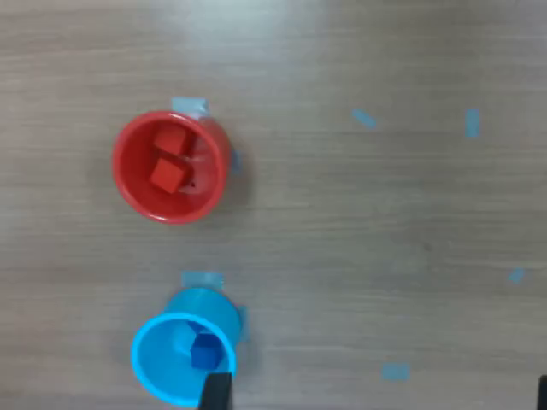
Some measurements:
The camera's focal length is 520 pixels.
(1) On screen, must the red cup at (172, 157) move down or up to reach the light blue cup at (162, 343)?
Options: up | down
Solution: down
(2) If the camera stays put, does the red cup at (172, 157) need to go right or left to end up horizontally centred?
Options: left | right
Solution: right
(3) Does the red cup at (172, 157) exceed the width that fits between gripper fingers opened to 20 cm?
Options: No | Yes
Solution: No
